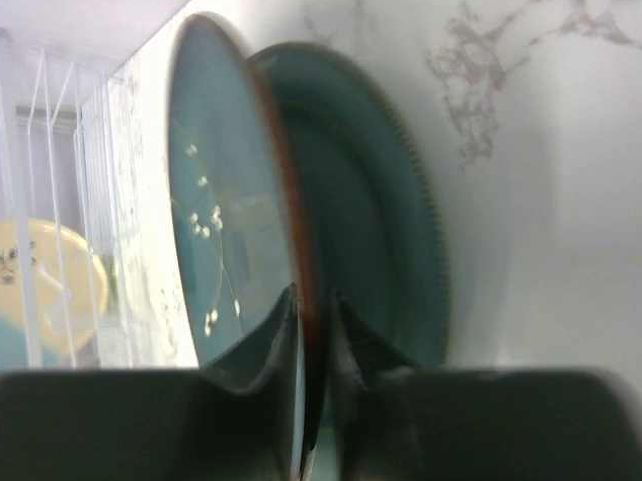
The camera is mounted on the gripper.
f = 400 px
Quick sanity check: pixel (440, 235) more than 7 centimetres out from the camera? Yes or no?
Yes
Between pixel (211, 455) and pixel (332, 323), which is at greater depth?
pixel (332, 323)
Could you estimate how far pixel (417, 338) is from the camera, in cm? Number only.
15.0
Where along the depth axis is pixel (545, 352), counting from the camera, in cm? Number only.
12.4
